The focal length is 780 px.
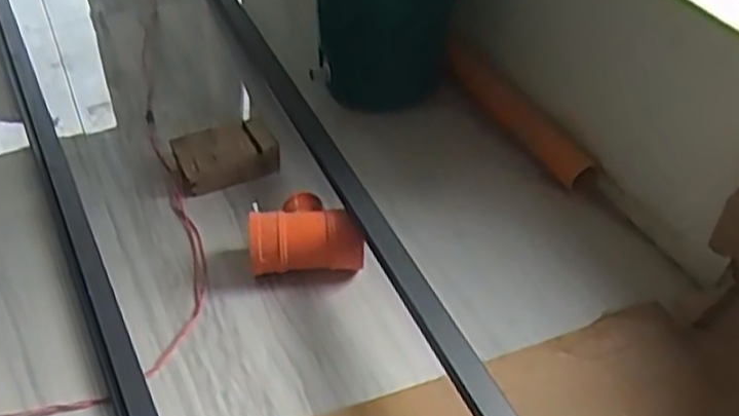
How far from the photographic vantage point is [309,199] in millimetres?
1139

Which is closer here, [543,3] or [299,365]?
[299,365]

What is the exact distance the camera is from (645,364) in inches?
39.51

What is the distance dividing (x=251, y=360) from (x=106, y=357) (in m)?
0.270

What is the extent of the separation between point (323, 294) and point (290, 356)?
111mm

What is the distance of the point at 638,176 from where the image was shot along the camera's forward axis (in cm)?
120.2

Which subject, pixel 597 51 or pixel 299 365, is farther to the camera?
pixel 597 51

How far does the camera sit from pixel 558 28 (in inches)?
48.43

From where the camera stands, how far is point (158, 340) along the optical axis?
3.549 ft

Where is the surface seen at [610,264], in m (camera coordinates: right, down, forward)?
(0.369, 0.088, 1.235)

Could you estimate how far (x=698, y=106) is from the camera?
3.685 feet

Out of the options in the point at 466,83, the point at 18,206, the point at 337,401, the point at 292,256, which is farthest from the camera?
the point at 466,83

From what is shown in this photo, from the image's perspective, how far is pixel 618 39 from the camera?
119.9 cm

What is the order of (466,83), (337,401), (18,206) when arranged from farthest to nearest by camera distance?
(466,83)
(18,206)
(337,401)

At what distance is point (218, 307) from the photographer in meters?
1.057

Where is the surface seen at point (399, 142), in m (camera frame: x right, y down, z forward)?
(0.051, -0.114, 1.367)

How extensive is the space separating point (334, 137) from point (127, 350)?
506 millimetres

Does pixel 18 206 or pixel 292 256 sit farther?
pixel 18 206

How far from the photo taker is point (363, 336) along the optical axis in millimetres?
1025

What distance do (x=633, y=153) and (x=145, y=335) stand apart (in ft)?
2.538

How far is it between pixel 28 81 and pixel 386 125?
71.5 cm

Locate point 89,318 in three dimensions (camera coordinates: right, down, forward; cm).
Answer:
(-42.7, 16.9, 115.3)

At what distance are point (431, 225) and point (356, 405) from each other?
0.490 m
